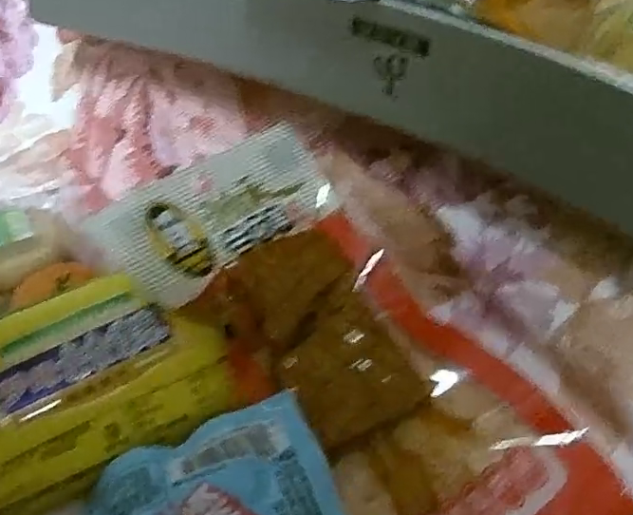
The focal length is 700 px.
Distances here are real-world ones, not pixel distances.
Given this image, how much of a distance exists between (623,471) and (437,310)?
0.236 feet

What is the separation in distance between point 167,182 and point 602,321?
0.427 feet

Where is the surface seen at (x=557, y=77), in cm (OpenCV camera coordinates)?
(5.5, -4.3, 15.3)

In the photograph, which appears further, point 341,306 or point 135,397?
point 341,306

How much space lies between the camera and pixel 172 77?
0.273 meters

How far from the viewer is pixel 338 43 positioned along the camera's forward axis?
0.612ft

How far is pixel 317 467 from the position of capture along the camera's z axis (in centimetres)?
13.9

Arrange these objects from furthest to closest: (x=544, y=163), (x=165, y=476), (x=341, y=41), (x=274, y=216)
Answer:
(x=274, y=216) → (x=341, y=41) → (x=544, y=163) → (x=165, y=476)

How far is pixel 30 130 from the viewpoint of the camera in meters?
0.321

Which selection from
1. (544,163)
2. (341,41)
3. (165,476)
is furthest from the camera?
(341,41)

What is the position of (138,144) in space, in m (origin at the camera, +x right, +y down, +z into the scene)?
(-0.072, -0.048, 0.284)

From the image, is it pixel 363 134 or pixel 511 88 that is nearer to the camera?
pixel 511 88

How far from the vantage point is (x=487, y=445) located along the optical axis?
183mm

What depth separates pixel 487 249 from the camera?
19.9cm

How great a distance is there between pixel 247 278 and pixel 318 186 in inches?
1.90

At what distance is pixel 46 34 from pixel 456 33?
242mm

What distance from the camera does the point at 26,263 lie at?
21.5 centimetres

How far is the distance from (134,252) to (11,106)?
0.192 meters

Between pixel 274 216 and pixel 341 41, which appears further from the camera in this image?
pixel 274 216

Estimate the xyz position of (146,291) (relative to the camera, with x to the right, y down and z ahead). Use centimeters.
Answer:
(-4.6, 0.9, 18.8)

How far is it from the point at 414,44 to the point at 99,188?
0.158 m

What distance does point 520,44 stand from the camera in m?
0.157

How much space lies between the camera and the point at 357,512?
162 millimetres
